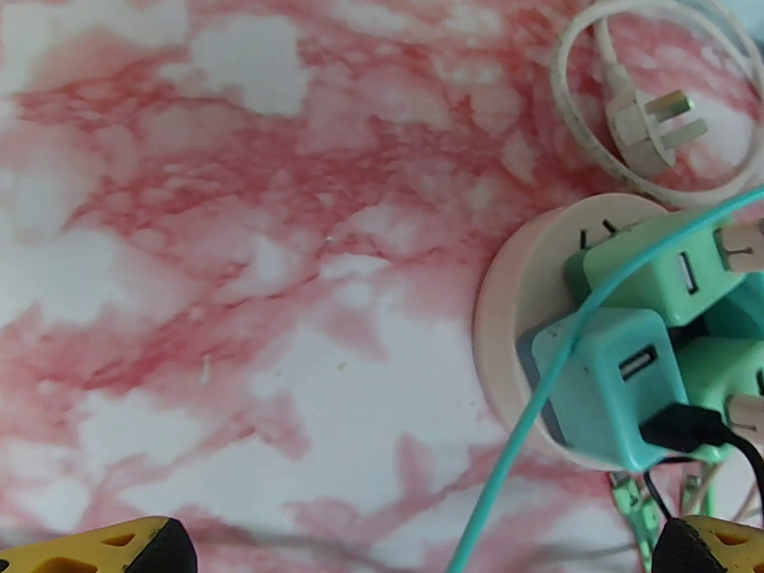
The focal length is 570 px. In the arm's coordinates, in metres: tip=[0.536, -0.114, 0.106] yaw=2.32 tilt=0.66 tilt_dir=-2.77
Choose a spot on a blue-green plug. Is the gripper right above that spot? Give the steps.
Blue-green plug: at (613, 382)
Spot straight below the gripper: (312, 452)
Gap right in the picture ≈ 0.063 m
Gap up in the picture ≈ 0.025 m
Picture right, in the arm's axes = (cos(yaw), sin(yaw)) = (cos(2.32), sin(2.32)) = (-0.681, 0.732)
Picture up, in the arm's axes = (-sin(yaw), cos(yaw)) = (-0.732, -0.681)
Move = gap right × picture right + gap up × picture up = 0.063 × (-0.681, 0.732) + 0.025 × (-0.732, -0.681) = (-0.061, 0.029) m
New position = tip + move = (0.536, -0.114) + (-0.061, 0.029) = (0.475, -0.085) m
Length of the move = √((-0.061)² + 0.029²) = 0.068 m
Lined up (within 0.02 m)? 0.068 ≥ 0.02, so no
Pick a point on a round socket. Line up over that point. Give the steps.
Round socket: at (497, 316)
Spot straight below the gripper: (312, 452)
Gap right in the picture ≈ 0.058 m
Gap up in the picture ≈ 0.046 m
Picture right, in the arm's axes = (cos(yaw), sin(yaw)) = (cos(2.32), sin(2.32)) = (-0.681, 0.732)
Picture up, in the arm's axes = (-sin(yaw), cos(yaw)) = (-0.732, -0.681)
Move = gap right × picture right + gap up × picture up = 0.058 × (-0.681, 0.732) + 0.046 × (-0.732, -0.681) = (-0.073, 0.011) m
New position = tip + move = (0.536, -0.114) + (-0.073, 0.011) = (0.463, -0.103) m
Length of the move = √((-0.073)² + 0.011²) = 0.074 m
Lined up to begin with (within 0.02 m)? 0.074 ≥ 0.02, so no
